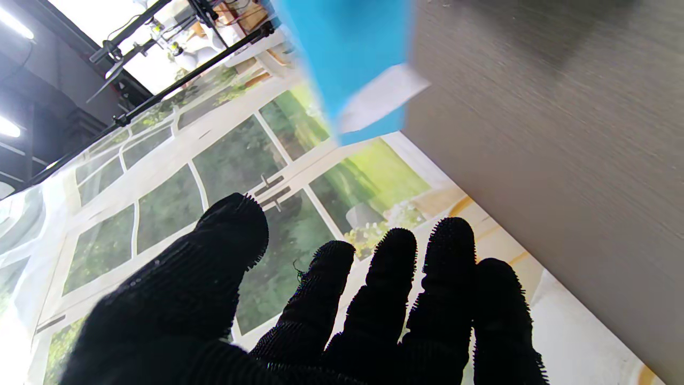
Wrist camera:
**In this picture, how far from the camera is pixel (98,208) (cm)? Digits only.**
67.5

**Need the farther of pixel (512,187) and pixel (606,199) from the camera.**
pixel (512,187)

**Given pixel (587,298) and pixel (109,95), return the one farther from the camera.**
pixel (109,95)

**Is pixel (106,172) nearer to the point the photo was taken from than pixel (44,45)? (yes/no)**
yes

